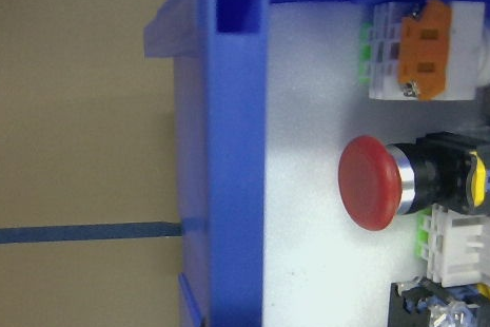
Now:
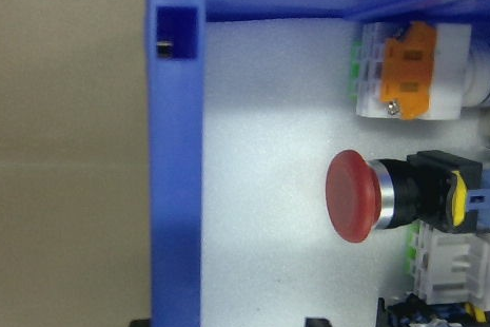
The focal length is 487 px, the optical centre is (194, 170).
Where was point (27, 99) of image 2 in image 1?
out of view
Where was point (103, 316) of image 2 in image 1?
out of view
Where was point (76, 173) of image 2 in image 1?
out of view
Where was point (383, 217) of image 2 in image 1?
moved
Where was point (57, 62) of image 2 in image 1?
out of view
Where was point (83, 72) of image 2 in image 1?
out of view
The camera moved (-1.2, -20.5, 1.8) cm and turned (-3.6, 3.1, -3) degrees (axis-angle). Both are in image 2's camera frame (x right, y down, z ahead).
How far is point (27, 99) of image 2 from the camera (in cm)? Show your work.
Match in image 1: out of view, so can't triangulate
Depth ~ 22.6 cm
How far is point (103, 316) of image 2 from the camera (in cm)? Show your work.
Match in image 1: out of view, so can't triangulate
Depth ~ 25.4 cm
